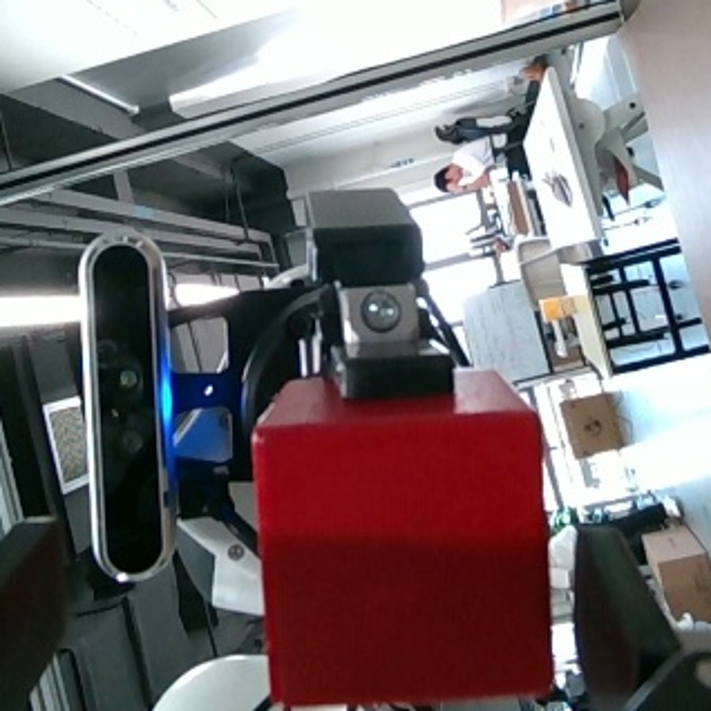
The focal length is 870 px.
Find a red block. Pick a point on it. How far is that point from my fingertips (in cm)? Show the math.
Where the fingertips would meet: pixel (326, 546), depth: about 16.4 cm
Red block: pixel (401, 506), depth: about 11.9 cm
Forward = object depth - fingertip depth = 11.9 - 16.4 = -4.5 cm
Right of the fingertips: about 1.3 cm
Down from the fingertips: about -2.2 cm
Distance = sqrt(forward^2 + right^2 + down^2) = sqrt((-4.5)^2 + 1.3^2 + (-2.2)^2) = 5.2 cm
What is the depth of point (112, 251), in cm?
28.0
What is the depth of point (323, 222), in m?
0.17
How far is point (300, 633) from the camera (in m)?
0.12
